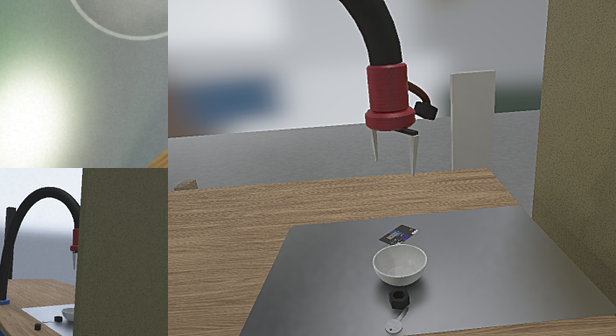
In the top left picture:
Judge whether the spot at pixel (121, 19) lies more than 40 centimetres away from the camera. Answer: Nope.
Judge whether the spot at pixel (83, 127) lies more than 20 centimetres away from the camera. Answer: Yep.
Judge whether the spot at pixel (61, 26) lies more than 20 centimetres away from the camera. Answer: Yep.
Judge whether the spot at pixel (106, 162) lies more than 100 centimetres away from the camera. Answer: Nope.
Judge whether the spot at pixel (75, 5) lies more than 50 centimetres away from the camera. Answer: Nope.
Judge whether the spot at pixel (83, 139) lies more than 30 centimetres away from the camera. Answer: Yep.
